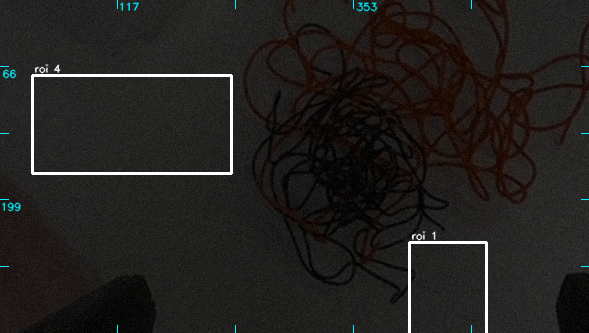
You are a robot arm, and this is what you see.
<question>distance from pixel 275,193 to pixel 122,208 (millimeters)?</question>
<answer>73</answer>
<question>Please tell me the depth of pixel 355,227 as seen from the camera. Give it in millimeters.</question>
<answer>336</answer>
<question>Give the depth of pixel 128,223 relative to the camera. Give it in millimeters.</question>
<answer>346</answer>
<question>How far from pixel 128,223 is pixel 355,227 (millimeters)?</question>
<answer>107</answer>
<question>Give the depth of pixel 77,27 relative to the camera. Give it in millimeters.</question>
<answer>371</answer>
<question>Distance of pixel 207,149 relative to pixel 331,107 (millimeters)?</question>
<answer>63</answer>
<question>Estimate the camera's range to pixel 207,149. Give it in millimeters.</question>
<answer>351</answer>
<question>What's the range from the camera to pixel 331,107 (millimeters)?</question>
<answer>343</answer>
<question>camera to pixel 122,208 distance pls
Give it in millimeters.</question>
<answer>348</answer>
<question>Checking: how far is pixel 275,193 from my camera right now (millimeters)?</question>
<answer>341</answer>
